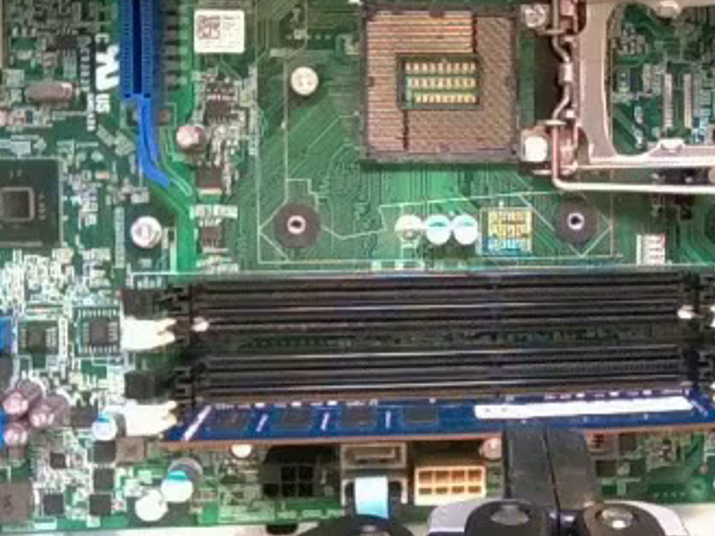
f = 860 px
Query: Tell me if the CPU socket is wider than 0.8 inches.
Result: Yes.
Query: How far is the motherboard from where the picture was taken? A rough figure will do. Don't use digits.
Result: Nine inches.
Query: How far from the camera would you say the ram is? A rough figure will do. Don't use digits.
Result: Eight inches.
